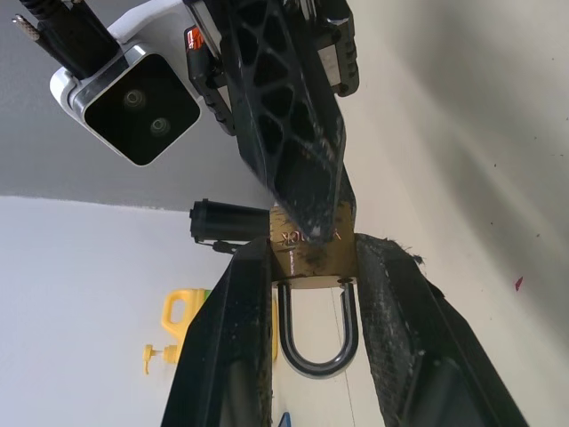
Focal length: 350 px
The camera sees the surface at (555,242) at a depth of 14.6 centimetres.
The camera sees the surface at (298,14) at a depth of 9.2 centimetres.
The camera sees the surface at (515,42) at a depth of 17.0 centimetres.
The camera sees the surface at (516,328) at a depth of 16.2 centimetres.
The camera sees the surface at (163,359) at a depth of 60.0 centimetres.
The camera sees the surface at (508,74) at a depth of 17.5 centimetres.
